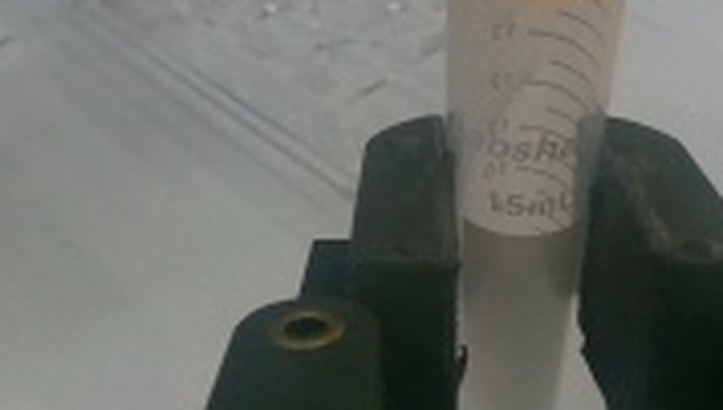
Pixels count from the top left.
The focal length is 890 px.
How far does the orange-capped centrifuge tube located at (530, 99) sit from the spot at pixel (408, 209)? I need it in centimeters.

About 1.5 cm.

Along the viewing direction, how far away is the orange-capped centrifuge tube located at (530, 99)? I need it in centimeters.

Roughly 7.1 cm from the viewpoint.

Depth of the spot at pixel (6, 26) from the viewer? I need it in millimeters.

323 mm.

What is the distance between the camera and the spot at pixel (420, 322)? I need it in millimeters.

Somewhere near 75 mm.

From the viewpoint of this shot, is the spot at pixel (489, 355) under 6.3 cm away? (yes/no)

No

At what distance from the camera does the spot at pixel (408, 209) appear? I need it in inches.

Somewhere near 3.1 in.

